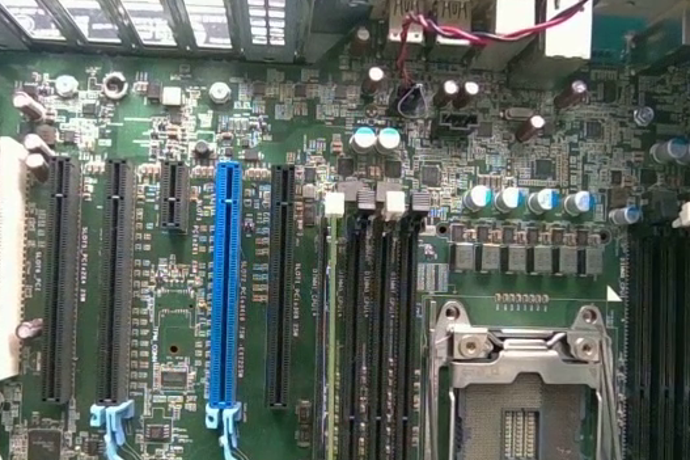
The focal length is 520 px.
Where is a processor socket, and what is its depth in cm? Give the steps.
Position in the image: (521, 423)
Edge pixels: (426, 431), (619, 436)
Span in the image = sqrt((619 - 426)**2 + (436 - 431)**2) = 193 px
Actual span ~ 7.8 cm
Depth = focal length * actual span / span in the image = 520 * 7.8 / 193 = 21.0 cm
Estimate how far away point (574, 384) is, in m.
0.20
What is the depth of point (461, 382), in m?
0.20
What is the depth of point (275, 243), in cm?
19.5
